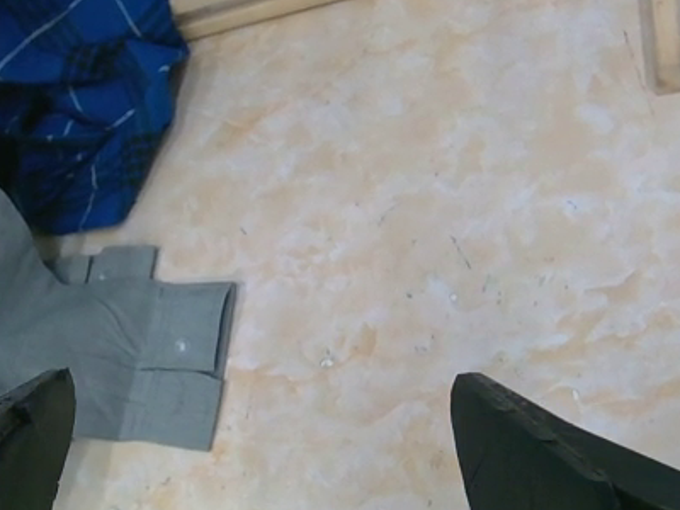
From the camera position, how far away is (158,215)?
1.644ft

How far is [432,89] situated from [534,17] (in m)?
0.078

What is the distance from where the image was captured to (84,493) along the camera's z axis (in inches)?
16.60

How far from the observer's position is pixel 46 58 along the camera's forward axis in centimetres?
52.6

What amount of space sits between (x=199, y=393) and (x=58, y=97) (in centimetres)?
28.8

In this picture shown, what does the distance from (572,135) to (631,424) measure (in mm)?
171

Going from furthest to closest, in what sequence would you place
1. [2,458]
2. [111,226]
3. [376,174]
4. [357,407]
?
[111,226] > [376,174] > [357,407] > [2,458]

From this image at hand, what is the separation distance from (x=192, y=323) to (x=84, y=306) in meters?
0.091

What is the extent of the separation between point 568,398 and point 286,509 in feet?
0.541

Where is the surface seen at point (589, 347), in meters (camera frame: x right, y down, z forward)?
(0.128, 0.048, 0.353)

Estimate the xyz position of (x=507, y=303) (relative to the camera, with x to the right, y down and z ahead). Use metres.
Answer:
(0.092, 0.027, 0.379)

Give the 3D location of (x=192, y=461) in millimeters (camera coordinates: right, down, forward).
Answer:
(-92, 129, 404)

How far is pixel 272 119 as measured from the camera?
1.637 ft

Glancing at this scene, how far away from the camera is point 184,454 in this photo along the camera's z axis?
40.8cm

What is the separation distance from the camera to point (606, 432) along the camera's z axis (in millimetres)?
333

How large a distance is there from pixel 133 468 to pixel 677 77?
0.398 m

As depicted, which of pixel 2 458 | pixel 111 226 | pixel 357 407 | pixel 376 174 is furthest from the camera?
pixel 111 226

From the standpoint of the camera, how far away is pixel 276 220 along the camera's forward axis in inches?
18.10

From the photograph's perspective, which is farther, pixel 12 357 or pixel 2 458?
pixel 12 357

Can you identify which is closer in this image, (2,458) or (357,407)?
(2,458)

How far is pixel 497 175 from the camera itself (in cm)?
41.5

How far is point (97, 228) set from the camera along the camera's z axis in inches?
20.26
